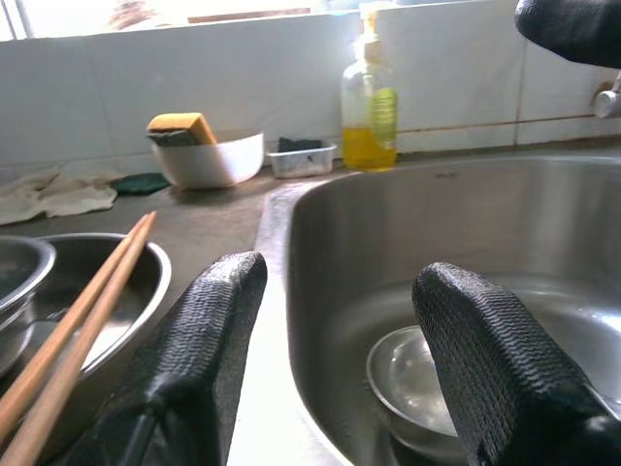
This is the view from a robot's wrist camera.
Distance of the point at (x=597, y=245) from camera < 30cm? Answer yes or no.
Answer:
no
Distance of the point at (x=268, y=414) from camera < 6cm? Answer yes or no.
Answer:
no
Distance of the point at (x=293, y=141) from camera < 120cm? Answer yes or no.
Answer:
yes
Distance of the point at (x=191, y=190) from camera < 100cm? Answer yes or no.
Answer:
yes
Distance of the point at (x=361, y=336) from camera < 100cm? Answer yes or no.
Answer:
yes
